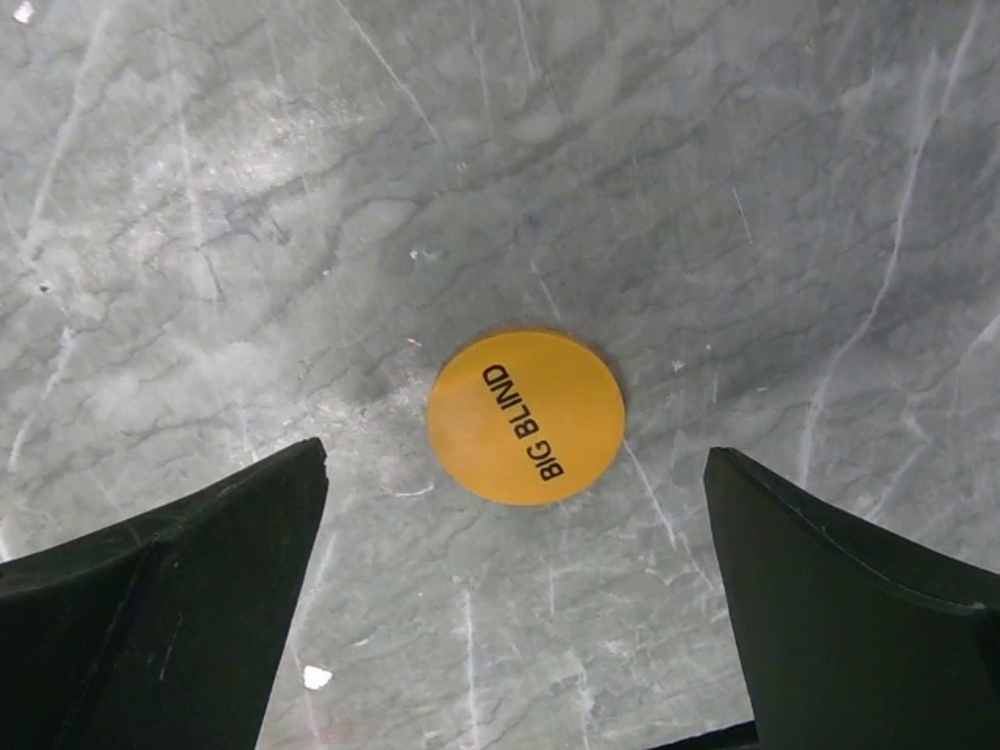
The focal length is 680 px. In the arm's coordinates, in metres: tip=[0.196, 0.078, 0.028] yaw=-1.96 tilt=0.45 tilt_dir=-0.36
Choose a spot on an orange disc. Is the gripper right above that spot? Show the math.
Orange disc: pixel (527, 414)
Where the gripper would land: (516, 420)
Error right in the picture ≈ 0.003 m
Error up in the picture ≈ 0.001 m
Picture right, in the arm's axes = (cos(yaw), sin(yaw)) = (cos(-1.96), sin(-1.96)) = (-0.379, -0.925)
Picture up, in the arm's axes = (-sin(yaw), cos(yaw)) = (0.925, -0.379)
Move = error right · picture right + error up · picture up = 0.003 · (-0.379, -0.925) + 0.001 · (0.925, -0.379) = (0.000, -0.003) m
Goal = tip + move = (0.196, 0.078) + (0.000, -0.003) = (0.196, 0.075) m
Distance to move = √(0.000² + (-0.003)²) = 0.003 m
Lined up (within 0.02 m)? 0.003 < 0.02, so yes
